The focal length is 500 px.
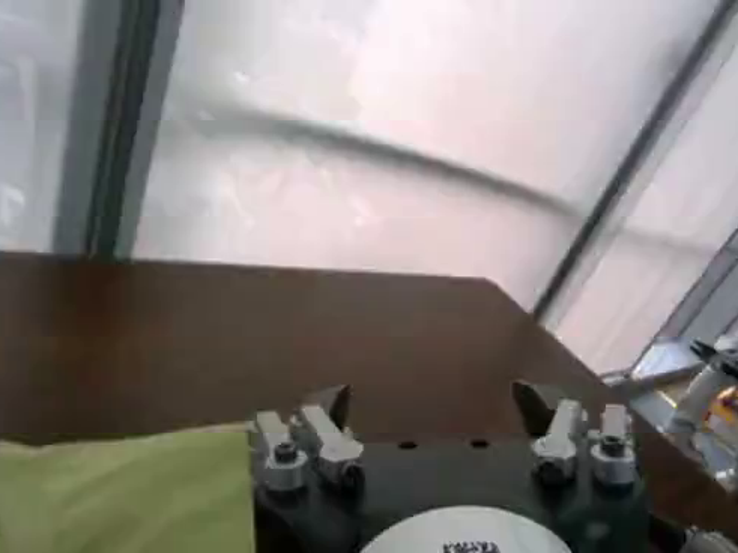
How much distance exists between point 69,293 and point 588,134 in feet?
3.388

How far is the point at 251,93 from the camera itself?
722 millimetres

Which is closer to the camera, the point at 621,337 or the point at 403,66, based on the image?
the point at 403,66

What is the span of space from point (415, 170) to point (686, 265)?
1.351m

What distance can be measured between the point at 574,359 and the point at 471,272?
0.430m

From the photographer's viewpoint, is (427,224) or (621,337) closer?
(427,224)

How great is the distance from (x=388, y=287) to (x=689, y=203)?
1252 mm

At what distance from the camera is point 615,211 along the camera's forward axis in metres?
1.223

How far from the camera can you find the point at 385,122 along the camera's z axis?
838 millimetres

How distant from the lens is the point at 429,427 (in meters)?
0.499

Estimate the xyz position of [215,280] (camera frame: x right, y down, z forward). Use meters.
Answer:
(-0.173, 0.004, 0.582)

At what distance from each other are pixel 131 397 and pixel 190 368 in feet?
0.184

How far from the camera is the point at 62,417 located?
37.1 centimetres

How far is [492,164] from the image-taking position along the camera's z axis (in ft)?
3.279

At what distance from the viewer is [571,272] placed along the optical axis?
130.5 cm

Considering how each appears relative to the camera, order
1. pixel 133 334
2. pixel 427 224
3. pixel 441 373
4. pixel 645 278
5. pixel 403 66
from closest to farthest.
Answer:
pixel 133 334 < pixel 441 373 < pixel 403 66 < pixel 427 224 < pixel 645 278

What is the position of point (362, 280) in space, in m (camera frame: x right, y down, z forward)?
(-0.007, 0.005, 0.714)

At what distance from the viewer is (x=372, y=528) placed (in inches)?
4.57

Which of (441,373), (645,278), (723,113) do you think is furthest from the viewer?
(645,278)

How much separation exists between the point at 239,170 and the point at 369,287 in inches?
10.98

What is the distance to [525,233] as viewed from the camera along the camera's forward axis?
3.861 feet

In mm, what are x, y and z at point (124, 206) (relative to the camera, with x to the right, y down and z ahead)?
(-344, -99, 729)

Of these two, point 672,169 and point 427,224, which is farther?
point 672,169
